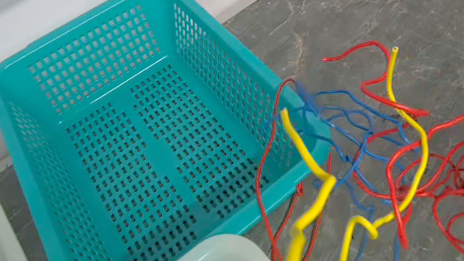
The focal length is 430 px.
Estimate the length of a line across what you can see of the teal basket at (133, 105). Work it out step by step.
True size ≈ 26.2 cm
Edge pixels: (29, 206), (260, 62)
Size in the image = √((260 - 29)² + (206 - 62)²) = 272 px
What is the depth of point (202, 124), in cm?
55.2
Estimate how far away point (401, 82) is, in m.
0.547
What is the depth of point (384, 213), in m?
0.446
